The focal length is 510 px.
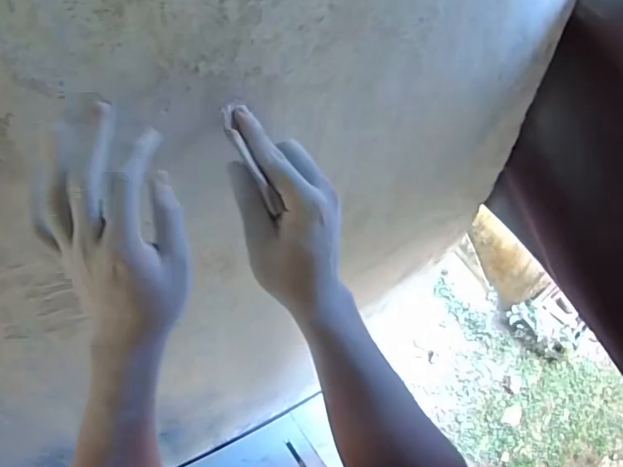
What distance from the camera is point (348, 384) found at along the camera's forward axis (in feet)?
1.32

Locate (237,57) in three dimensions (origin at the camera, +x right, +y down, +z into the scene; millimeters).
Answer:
(-51, -127, 352)

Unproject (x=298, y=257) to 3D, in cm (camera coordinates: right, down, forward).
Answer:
(-0.9, 1.8, 37.9)

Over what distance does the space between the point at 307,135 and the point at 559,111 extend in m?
0.57

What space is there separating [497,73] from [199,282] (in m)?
0.47

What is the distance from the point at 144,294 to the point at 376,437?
22.2 cm

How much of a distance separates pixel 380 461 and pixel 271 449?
1160 mm

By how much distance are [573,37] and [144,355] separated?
0.78 m

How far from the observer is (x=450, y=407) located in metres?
2.29

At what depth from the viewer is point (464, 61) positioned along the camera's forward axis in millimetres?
559

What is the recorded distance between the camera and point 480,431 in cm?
222.2

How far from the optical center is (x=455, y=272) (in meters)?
2.74

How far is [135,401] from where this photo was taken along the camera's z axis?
352 mm

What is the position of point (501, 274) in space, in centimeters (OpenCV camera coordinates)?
(102.1, 23.6, 260.0)

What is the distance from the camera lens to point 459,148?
74.2 centimetres

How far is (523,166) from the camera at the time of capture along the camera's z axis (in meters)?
0.92

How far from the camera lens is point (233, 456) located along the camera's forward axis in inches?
55.73
